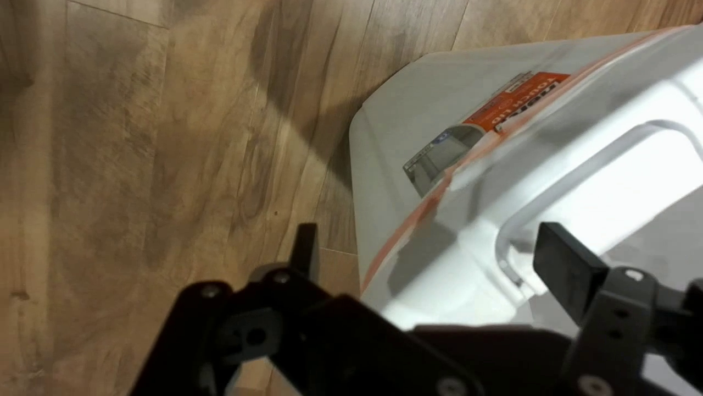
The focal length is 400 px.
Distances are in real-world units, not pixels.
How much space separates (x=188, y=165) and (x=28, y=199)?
0.292 m

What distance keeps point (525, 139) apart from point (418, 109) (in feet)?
0.754

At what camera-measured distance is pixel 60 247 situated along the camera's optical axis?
759mm

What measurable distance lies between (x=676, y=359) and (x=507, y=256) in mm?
65

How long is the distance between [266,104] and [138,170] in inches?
10.15

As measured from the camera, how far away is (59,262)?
0.771 meters

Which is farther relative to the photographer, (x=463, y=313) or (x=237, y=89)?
(x=237, y=89)

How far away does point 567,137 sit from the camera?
0.171 m

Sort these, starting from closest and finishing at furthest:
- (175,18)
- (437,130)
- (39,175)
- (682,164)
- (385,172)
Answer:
(682,164) → (437,130) → (385,172) → (175,18) → (39,175)

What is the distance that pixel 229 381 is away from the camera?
0.338 feet

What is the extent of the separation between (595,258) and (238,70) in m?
0.650

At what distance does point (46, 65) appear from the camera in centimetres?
64.7

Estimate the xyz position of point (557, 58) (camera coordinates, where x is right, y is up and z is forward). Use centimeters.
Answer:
(13.9, 9.7, 27.6)

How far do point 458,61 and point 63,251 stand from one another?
0.777 meters

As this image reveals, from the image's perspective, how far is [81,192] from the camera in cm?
72.5

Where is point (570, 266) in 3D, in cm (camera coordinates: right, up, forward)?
(7.2, -2.2, 13.5)

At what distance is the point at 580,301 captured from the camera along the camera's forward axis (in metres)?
0.131

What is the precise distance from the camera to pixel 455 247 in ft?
0.573

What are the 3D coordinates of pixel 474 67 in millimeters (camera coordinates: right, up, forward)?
(117, 128, 393)

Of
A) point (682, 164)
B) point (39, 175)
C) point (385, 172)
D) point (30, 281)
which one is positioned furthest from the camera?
point (30, 281)

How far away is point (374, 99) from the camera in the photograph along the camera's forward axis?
64.5 cm

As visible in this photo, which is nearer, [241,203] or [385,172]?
[385,172]

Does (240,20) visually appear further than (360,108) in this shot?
No
